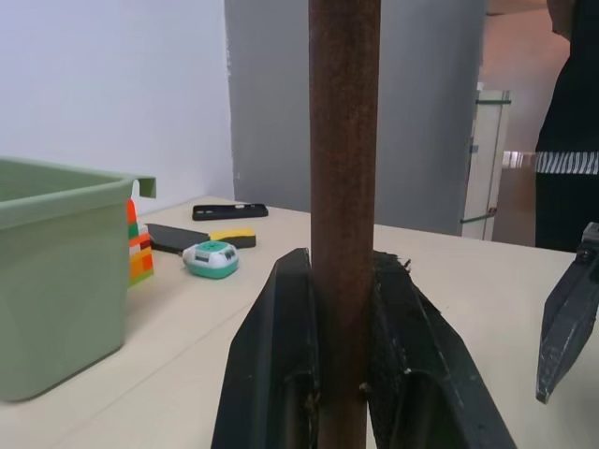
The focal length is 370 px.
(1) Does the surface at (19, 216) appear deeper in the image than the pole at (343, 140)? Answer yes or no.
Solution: yes
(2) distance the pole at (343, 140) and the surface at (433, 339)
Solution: The distance is about 3.7 cm.
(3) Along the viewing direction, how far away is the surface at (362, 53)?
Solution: Close to 6.3 cm.
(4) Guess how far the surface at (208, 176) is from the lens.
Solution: Estimated at 80.9 cm.
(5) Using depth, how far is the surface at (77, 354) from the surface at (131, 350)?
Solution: Straight line: 4.4 cm.
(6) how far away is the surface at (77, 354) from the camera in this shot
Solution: Roughly 26.9 cm.
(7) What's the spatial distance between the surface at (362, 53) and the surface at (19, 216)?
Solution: Estimated: 22.7 cm.
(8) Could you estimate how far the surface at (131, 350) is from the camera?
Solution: Roughly 30.5 cm from the viewpoint.
